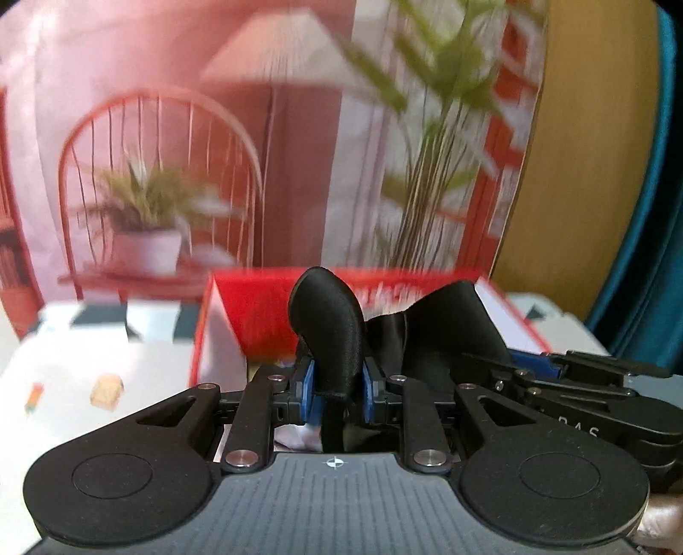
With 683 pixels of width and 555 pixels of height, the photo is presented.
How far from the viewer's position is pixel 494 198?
22.45 inches

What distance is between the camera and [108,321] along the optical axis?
15.15 inches

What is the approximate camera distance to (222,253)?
544mm

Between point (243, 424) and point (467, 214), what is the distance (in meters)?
0.61

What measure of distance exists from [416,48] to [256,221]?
1.314ft

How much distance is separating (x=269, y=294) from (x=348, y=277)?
79 mm

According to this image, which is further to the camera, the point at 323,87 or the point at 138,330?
the point at 323,87

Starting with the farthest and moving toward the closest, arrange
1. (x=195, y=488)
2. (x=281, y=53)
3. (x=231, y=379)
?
(x=281, y=53) → (x=231, y=379) → (x=195, y=488)

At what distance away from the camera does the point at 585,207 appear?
505 millimetres

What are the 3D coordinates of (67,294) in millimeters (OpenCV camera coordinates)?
(-582, 14, 510)

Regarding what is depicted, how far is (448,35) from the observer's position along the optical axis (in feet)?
1.26

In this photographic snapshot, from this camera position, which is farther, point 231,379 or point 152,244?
point 152,244

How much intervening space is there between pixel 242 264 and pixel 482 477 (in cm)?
56.1

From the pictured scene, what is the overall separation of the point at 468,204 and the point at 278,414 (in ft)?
1.92

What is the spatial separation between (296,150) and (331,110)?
0.277 ft

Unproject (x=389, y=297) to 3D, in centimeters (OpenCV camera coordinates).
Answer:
(5.6, 1.0, 33.8)

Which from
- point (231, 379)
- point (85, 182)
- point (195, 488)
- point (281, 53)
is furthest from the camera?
point (85, 182)

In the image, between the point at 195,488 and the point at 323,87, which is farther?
the point at 323,87

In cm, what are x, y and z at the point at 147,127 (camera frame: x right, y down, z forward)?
(-29.6, -25.2, 39.2)

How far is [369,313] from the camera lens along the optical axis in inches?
13.45

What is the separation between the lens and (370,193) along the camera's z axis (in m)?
0.54

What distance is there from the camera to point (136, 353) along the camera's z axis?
0.34 meters

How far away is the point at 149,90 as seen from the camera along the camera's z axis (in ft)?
1.18
